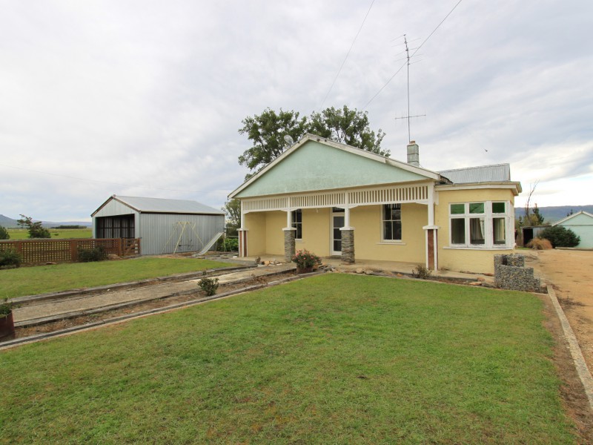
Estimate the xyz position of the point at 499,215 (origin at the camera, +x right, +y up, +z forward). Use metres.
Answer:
(6.97, 0.24, 10.27)

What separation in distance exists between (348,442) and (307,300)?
4.55 meters

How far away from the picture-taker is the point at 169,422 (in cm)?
261

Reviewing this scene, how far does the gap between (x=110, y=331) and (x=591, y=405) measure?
20.7 feet

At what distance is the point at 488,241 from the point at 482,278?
1.75 metres

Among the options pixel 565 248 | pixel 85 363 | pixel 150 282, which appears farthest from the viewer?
pixel 565 248

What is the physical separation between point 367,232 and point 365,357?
35.8 feet

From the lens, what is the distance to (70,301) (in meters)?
7.37

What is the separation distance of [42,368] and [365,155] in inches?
462

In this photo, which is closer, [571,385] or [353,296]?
[571,385]

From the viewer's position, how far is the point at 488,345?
4.25 m

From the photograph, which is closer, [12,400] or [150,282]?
[12,400]

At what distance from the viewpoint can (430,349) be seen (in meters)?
4.09

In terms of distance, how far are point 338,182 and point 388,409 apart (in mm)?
11121

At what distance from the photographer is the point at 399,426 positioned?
2547mm

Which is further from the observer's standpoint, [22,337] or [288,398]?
[22,337]

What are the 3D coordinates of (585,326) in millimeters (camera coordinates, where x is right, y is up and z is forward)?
(5405, -1950, 5590)

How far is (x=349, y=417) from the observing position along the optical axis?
2.66 meters

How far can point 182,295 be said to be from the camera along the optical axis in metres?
7.83

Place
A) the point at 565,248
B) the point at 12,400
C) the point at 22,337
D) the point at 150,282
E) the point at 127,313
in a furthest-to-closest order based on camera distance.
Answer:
the point at 565,248, the point at 150,282, the point at 127,313, the point at 22,337, the point at 12,400

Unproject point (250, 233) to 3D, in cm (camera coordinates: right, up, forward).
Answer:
(-271, -63, 1747)

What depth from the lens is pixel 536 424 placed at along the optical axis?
2574 mm

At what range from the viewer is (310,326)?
16.8ft
